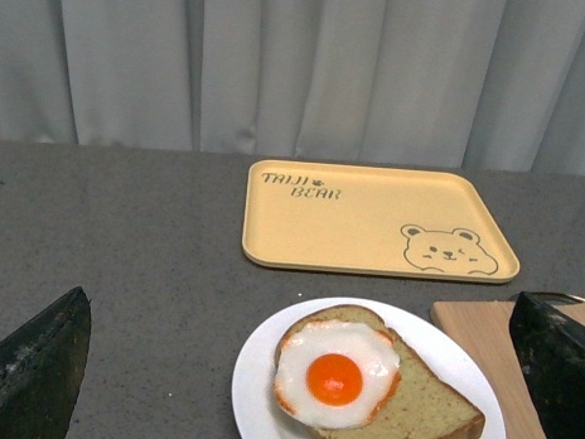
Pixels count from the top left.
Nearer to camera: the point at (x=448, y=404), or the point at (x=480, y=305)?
the point at (x=448, y=404)
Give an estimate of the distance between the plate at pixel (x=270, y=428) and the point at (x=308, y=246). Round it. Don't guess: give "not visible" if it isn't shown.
10 in
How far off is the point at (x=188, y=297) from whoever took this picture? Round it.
19 in
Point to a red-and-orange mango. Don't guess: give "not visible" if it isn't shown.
not visible
